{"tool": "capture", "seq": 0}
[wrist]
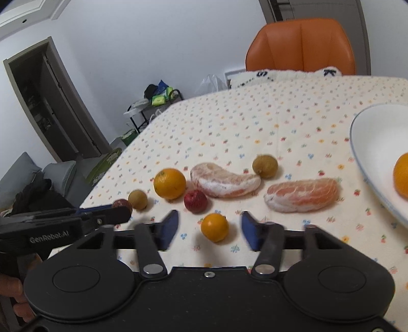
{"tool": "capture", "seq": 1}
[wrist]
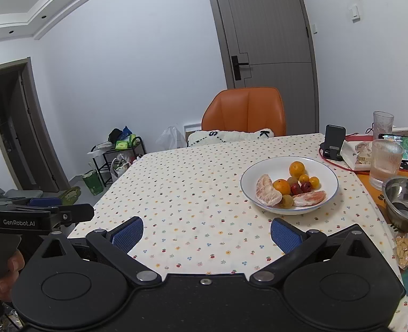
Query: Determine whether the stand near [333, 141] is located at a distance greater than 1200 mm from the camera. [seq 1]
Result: nope
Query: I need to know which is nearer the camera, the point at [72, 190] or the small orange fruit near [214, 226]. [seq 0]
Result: small orange fruit near [214, 226]
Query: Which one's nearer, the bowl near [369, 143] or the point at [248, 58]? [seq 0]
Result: bowl near [369, 143]
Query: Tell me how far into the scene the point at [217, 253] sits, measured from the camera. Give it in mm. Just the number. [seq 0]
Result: 155
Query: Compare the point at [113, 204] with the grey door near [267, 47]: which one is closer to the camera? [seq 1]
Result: point at [113, 204]
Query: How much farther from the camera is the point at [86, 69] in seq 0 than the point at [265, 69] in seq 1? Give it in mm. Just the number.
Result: 258
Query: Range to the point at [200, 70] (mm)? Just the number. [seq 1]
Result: 1732
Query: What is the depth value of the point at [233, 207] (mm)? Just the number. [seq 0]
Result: 188
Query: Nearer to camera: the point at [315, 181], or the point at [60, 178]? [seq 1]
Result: point at [315, 181]
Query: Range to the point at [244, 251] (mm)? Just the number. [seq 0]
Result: 148
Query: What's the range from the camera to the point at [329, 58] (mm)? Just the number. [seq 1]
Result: 1172
